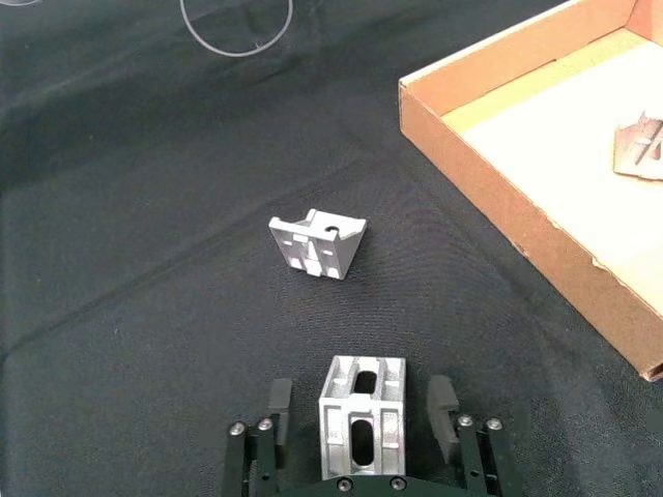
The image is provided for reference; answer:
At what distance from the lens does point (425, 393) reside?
0.610ft

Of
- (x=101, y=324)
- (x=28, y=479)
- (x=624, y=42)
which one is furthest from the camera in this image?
(x=624, y=42)

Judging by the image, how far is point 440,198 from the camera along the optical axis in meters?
0.245

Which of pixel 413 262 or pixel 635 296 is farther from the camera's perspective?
pixel 413 262

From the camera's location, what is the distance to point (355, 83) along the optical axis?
31.8 cm

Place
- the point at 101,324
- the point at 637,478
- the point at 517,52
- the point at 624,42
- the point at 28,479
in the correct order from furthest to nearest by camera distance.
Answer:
1. the point at 624,42
2. the point at 517,52
3. the point at 101,324
4. the point at 28,479
5. the point at 637,478

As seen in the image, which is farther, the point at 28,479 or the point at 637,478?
the point at 28,479

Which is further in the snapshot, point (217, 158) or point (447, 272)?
point (217, 158)

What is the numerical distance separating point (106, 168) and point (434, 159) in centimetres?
23.9

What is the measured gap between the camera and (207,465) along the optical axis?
183 millimetres

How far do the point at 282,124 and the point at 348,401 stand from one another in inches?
8.48

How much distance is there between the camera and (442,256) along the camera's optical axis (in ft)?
0.733

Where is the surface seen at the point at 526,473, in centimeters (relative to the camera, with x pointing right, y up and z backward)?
(7.9, -9.1, -16.4)

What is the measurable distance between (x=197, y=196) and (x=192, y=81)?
137 mm

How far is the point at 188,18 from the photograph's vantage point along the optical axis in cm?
41.1

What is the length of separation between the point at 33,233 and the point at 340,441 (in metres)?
0.254

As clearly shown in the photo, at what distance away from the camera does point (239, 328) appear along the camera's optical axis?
0.218 meters

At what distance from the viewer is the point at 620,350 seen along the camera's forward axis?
181mm

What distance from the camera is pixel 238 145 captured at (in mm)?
298

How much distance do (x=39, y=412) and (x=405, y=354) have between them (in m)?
0.189

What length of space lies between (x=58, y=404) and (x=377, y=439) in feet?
0.548

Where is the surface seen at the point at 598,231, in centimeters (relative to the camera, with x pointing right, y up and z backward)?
(14.4, 1.0, -21.8)

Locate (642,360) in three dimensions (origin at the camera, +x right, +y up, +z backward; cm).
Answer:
(13.2, -4.7, -17.2)
